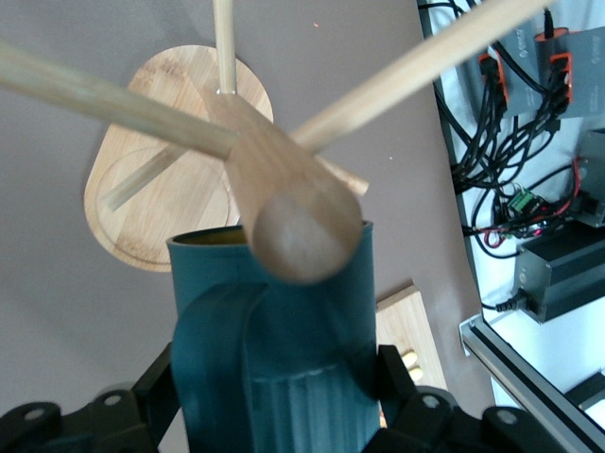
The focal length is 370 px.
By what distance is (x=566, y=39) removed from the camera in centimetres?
37.1

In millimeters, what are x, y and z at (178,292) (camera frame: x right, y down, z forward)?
(-39, 19, 113)

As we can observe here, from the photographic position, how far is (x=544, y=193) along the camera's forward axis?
0.502 meters

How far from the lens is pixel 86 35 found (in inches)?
11.02

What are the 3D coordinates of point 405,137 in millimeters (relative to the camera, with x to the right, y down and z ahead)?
(108, -102, 398)

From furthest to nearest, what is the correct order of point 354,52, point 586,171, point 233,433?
1. point 586,171
2. point 354,52
3. point 233,433

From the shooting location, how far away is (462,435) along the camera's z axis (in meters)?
0.101

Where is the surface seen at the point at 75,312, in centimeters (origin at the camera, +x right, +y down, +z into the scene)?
(-23.8, 8.5, 37.5)

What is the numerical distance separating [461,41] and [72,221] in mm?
356

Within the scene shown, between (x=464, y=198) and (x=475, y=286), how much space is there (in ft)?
0.471

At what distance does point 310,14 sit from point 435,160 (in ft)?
0.685

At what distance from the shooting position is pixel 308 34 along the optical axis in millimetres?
326

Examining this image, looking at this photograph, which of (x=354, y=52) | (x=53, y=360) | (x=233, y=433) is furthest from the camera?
(x=53, y=360)

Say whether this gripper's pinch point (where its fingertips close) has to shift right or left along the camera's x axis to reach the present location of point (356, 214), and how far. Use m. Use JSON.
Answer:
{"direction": "right", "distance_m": 0.021}

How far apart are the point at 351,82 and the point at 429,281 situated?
28.9 cm

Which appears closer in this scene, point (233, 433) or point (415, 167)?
point (233, 433)

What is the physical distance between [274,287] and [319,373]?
1.18 inches

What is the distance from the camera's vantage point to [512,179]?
470mm

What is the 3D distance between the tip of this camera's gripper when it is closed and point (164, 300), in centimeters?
27.6

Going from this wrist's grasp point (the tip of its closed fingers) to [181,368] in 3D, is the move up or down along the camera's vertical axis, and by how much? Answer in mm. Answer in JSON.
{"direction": "up", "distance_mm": 26}

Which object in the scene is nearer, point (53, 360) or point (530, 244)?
point (53, 360)

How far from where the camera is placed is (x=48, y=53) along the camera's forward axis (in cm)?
27.8

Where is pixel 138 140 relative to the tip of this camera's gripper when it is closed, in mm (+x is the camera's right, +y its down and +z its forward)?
(-134, -140, 150)

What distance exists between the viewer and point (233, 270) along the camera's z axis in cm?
10.2

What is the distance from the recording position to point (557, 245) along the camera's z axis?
0.511 metres

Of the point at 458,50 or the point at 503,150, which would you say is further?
the point at 503,150

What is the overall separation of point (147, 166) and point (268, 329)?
0.492 ft
